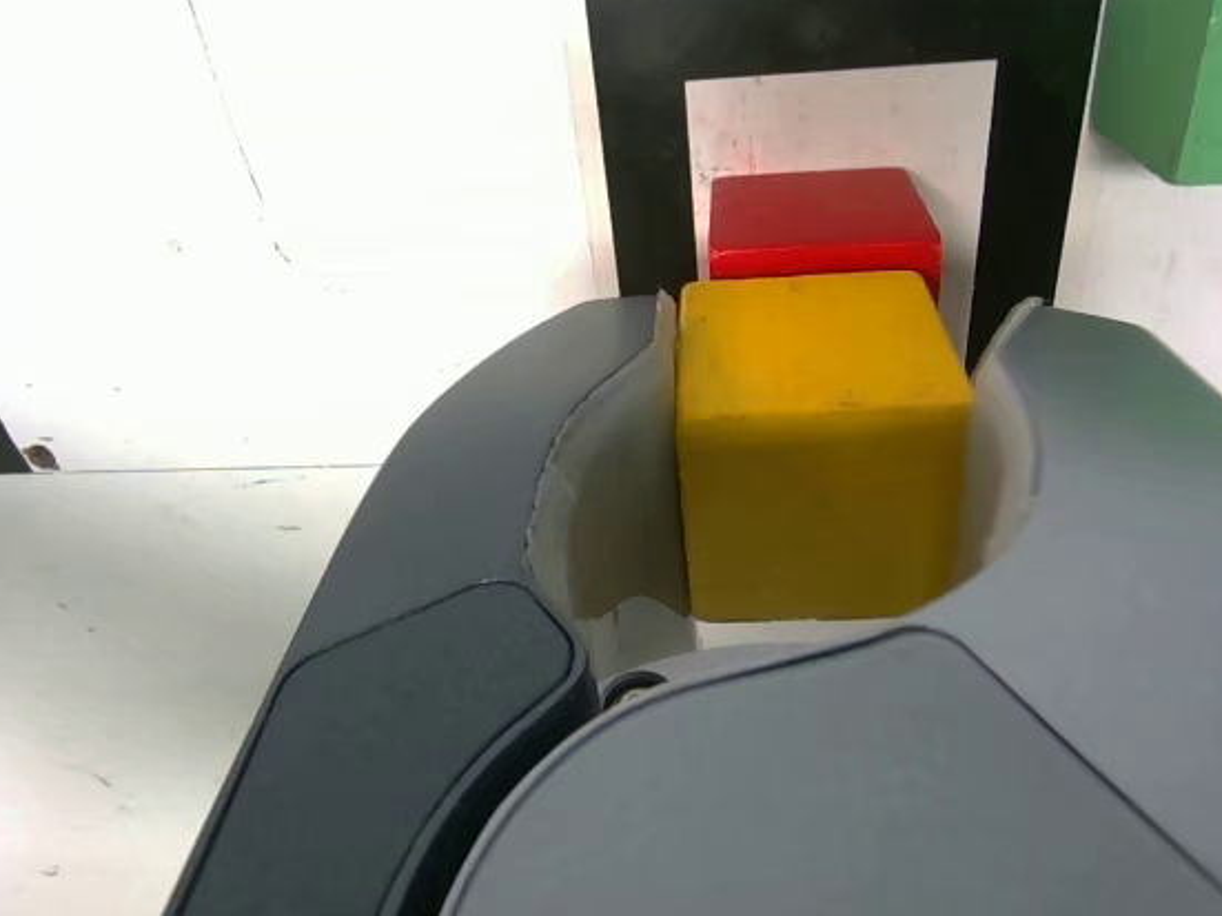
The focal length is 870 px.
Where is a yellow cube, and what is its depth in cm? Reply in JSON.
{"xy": [817, 440], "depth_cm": 11.4}
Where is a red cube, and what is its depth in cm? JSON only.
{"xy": [821, 225], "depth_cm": 15.5}
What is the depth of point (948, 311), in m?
0.197
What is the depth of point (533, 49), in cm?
17.2
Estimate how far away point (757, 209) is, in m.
0.164
